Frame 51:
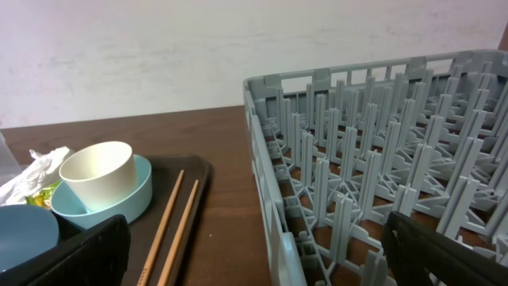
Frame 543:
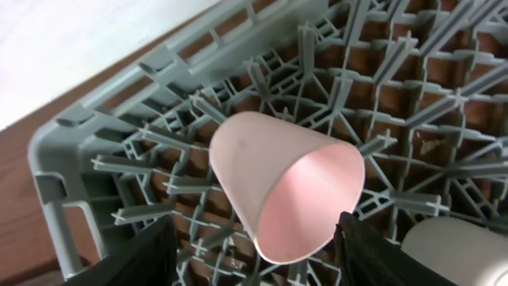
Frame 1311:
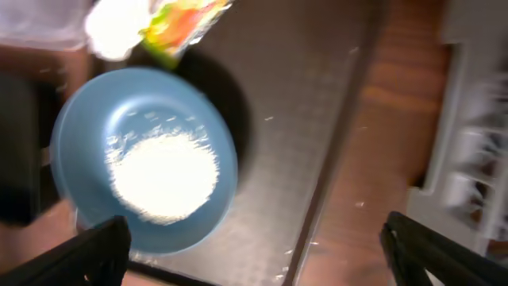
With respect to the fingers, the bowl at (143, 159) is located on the left.
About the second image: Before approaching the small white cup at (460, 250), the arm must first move 5.8 in right and 2.9 in down.
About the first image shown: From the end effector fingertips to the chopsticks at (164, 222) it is 10.2 in.
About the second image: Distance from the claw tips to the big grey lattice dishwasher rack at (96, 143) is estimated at 10.1 in.
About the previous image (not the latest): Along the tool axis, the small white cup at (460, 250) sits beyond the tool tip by 2.4 in.
